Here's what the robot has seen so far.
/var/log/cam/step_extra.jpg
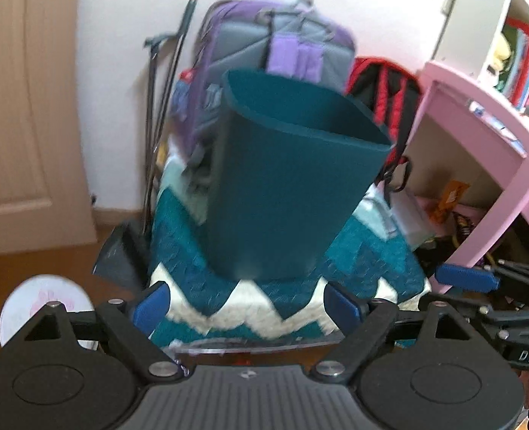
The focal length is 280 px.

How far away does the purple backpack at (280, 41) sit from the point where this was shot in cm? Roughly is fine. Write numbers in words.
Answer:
forty-three centimetres
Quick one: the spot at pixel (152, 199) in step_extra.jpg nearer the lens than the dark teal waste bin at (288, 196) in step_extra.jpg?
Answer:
no
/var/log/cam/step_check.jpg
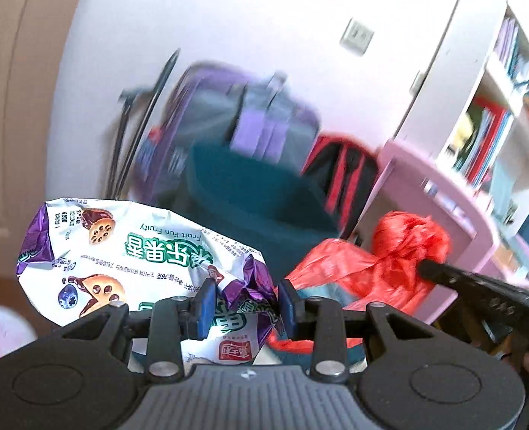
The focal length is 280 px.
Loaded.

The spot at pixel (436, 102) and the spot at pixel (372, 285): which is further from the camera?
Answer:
the spot at pixel (436, 102)
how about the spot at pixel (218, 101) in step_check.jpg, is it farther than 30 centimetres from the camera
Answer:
yes
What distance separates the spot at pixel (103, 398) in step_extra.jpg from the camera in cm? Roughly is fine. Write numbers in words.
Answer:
four centimetres
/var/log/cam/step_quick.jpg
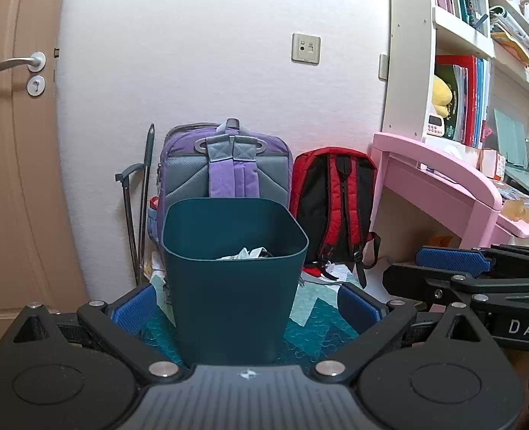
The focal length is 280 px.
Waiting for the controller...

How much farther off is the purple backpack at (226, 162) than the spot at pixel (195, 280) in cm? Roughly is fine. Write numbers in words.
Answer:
twenty-one centimetres
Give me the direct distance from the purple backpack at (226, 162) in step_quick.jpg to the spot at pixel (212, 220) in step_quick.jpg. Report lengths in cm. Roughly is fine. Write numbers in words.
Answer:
thirteen centimetres
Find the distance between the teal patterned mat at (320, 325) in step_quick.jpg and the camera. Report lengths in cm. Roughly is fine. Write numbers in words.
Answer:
sixty-five centimetres
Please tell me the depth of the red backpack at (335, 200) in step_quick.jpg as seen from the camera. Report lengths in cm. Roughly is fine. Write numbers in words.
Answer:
eighty-two centimetres
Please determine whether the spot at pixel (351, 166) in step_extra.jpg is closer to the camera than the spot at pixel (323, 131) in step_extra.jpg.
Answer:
yes
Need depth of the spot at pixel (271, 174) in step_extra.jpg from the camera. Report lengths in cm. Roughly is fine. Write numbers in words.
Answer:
thirty-two centimetres
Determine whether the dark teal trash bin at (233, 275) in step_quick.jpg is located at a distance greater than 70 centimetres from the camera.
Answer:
no
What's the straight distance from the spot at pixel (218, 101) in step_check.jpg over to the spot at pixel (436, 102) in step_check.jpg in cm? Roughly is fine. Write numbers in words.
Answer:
sixty-six centimetres
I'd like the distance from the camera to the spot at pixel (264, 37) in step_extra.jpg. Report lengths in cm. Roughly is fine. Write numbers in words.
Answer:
forty-four centimetres
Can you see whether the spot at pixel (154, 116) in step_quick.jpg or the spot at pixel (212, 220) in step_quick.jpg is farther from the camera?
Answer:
the spot at pixel (154, 116) in step_quick.jpg
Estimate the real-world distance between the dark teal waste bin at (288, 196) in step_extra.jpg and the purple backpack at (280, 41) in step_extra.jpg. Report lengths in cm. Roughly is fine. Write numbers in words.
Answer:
thirty centimetres
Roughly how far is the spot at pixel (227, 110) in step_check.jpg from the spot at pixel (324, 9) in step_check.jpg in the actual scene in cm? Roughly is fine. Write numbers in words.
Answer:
forty-three centimetres
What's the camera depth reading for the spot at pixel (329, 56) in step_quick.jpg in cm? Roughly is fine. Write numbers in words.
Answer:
seventy-four centimetres
